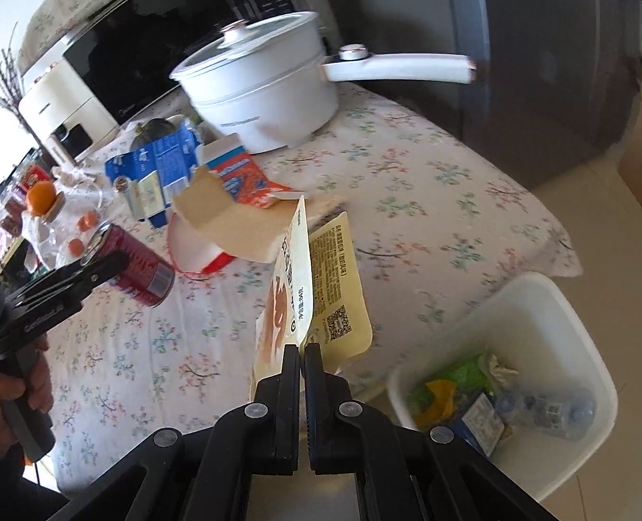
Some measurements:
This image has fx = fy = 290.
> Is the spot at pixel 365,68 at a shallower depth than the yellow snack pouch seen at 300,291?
Nope.
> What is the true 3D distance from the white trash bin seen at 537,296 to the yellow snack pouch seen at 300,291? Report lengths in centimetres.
29.1 cm.
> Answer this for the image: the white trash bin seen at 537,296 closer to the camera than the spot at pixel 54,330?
Yep.
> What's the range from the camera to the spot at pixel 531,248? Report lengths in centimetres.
23.1 cm.
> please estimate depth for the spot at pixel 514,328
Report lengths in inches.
13.3 in.
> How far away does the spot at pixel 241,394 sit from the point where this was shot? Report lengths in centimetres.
23.6 cm.
